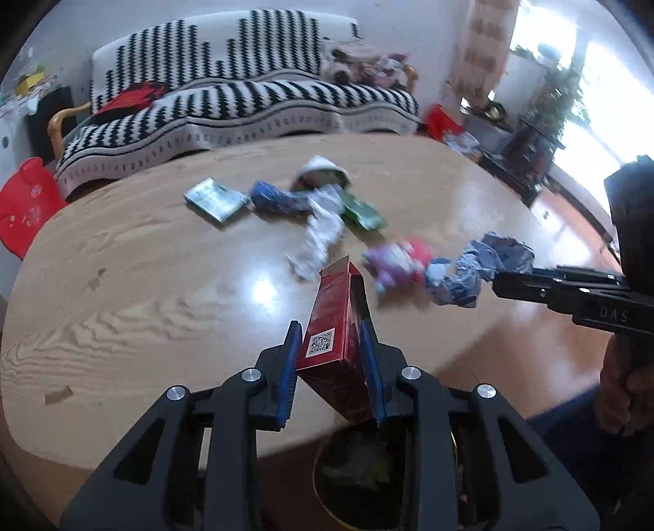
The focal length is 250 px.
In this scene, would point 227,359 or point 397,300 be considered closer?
point 227,359

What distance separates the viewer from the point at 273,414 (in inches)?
2.56

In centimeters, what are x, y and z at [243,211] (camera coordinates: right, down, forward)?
(-12.0, -7.6, 33.9)

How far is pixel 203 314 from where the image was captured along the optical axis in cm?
23.2

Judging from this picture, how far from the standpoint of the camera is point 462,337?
0.805 ft

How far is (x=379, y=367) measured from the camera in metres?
0.083

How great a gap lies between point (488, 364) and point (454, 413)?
22.6 cm

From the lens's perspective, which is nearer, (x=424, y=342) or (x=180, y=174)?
(x=424, y=342)

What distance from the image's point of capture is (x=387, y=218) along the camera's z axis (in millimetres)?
365

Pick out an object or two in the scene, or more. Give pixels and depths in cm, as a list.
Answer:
- red carton (333, 323): 11.1 cm

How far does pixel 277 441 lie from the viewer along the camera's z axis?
165mm

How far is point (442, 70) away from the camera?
158.1cm

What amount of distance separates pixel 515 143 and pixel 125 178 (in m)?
2.085

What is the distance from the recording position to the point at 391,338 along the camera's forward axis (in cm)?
24.0

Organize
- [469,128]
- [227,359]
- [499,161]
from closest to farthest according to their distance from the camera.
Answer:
[227,359] < [499,161] < [469,128]

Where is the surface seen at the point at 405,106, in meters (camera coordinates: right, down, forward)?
(0.369, -0.753, 0.980)

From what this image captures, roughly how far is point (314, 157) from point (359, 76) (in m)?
0.880

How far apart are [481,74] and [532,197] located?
1387mm
